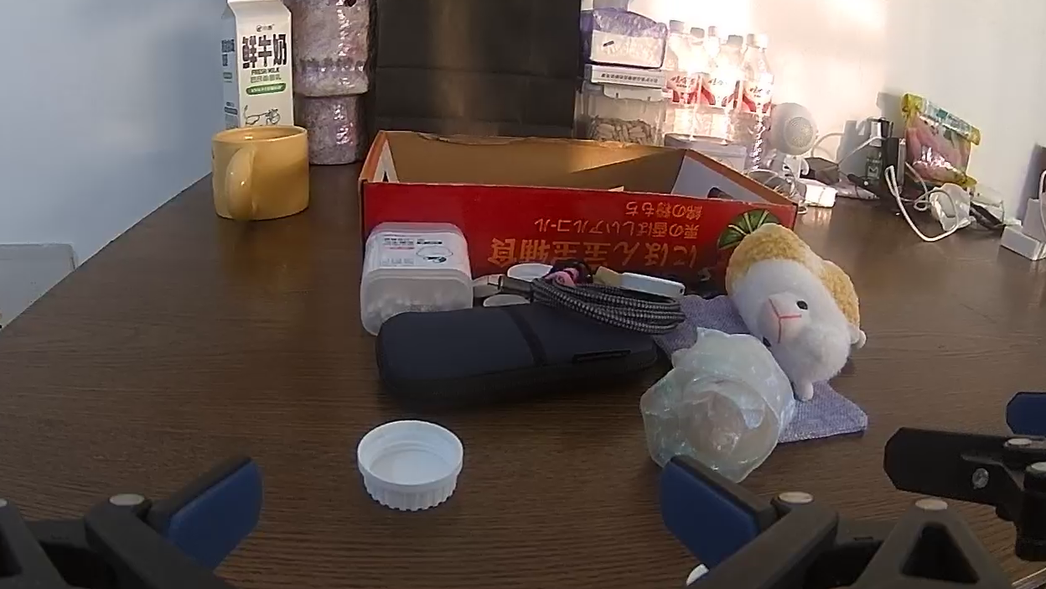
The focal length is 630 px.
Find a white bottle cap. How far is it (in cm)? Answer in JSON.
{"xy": [410, 463], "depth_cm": 23.4}
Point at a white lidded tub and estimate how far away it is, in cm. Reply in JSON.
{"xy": [416, 273], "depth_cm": 34.4}
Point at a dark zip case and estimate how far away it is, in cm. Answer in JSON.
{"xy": [517, 357], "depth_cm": 29.2}
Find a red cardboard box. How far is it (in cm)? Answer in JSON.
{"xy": [576, 231], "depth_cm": 42.0}
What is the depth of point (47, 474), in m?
0.224
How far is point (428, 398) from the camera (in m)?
0.285
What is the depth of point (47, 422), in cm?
25.8
